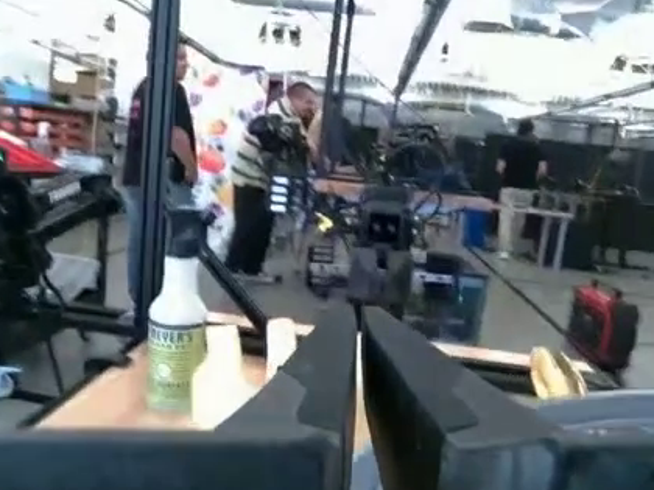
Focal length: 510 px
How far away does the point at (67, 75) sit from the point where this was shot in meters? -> The estimated depth of the point at (67, 75) from the camera is 4.52 m.
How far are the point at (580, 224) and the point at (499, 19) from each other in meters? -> The distance separating the point at (580, 224) and the point at (499, 19) is roughly 2.10 m.
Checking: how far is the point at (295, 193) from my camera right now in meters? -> In camera coordinates, the point at (295, 193) has a depth of 2.44 m.
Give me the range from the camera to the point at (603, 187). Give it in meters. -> The camera's distance to the point at (603, 187) comes out to 4.84 m.
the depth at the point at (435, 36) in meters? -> The point at (435, 36) sits 4.87 m from the camera.
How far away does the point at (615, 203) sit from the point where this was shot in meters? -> In camera coordinates, the point at (615, 203) has a depth of 4.84 m.
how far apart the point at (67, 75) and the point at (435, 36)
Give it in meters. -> The straight-line distance between the point at (67, 75) and the point at (435, 36) is 3.47 m.
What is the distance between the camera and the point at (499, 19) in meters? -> The point at (499, 19) is at a depth of 4.75 m.
